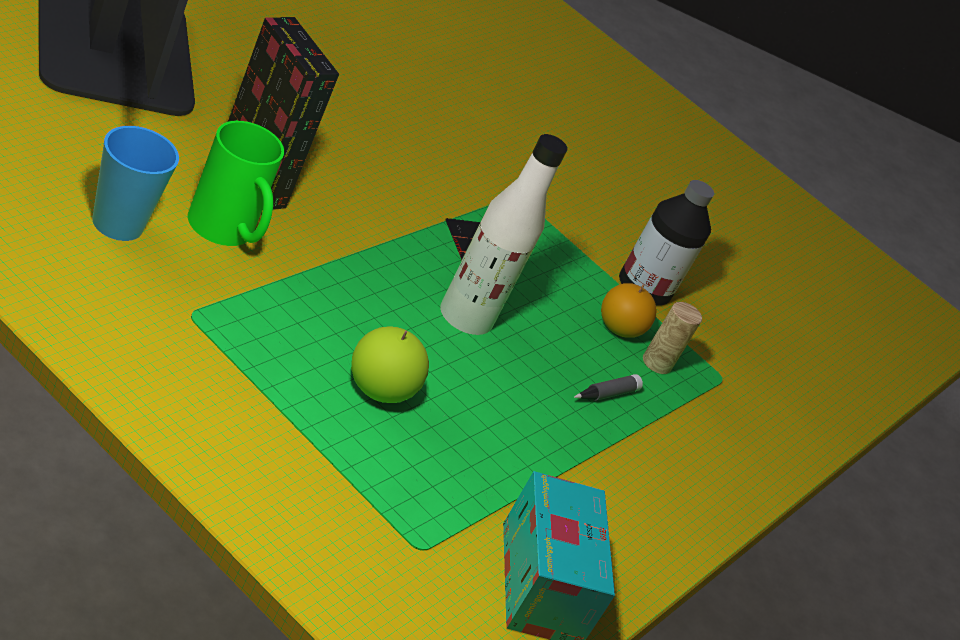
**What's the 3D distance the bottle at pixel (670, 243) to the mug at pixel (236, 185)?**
1.6 ft

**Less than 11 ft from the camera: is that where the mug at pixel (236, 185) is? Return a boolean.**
True

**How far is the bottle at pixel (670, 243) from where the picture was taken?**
6.2 ft

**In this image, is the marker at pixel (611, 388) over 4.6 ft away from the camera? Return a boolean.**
True

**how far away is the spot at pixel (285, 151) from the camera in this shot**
5.7 ft

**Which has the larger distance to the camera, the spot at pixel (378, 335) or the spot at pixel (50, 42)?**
The spot at pixel (50, 42)

